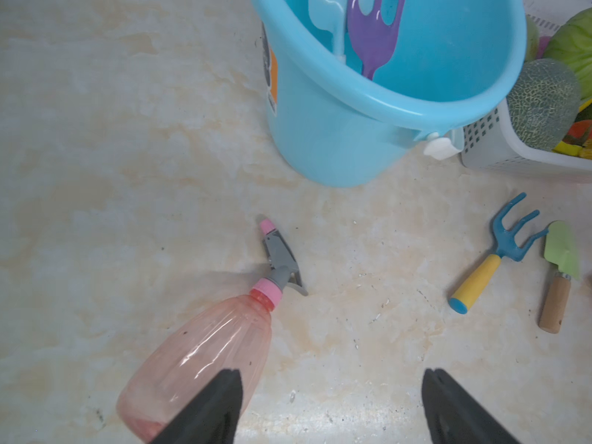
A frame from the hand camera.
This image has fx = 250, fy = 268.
Query: Which would a tape measure from the camera show a bigger reading for, the pink translucent plastic spray bottle at column 224, row 339 or the yellow handle at column 468, row 293?
Result: the yellow handle
Query: Suppose the pink translucent plastic spray bottle at column 224, row 339 is pushed on its right side, camera view. Does it slide toward the yellow handle at column 468, row 293?
Result: no
Query: Assuming x increases rightward, does the yellow handle at column 468, row 293 have a smaller x-coordinate than the image's centre pixel?
Result: no
Query: As the wrist camera sees it, which direction, left or right, takes the gripper away from contact with the wooden handle at column 557, row 298?
Result: left
Query: If the aim is to nudge the pink translucent plastic spray bottle at column 224, row 339 so it ends up further from the wooden handle at column 557, row 298, should the gripper contact the pink translucent plastic spray bottle at column 224, row 339 on its left or right side from the camera's perspective?
Result: right
